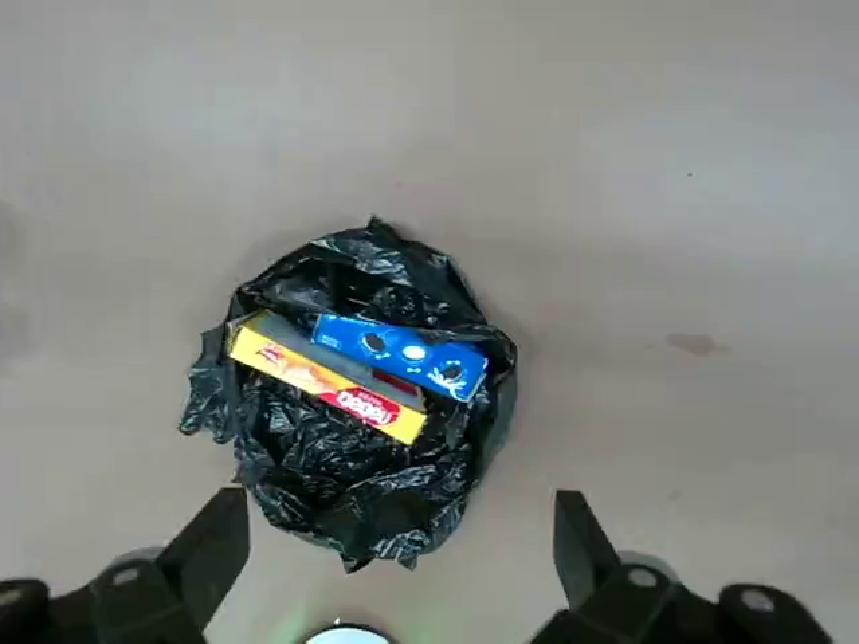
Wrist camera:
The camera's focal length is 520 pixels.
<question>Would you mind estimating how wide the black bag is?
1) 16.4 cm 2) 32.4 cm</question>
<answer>2) 32.4 cm</answer>
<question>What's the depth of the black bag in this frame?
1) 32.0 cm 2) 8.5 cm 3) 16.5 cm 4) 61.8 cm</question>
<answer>4) 61.8 cm</answer>
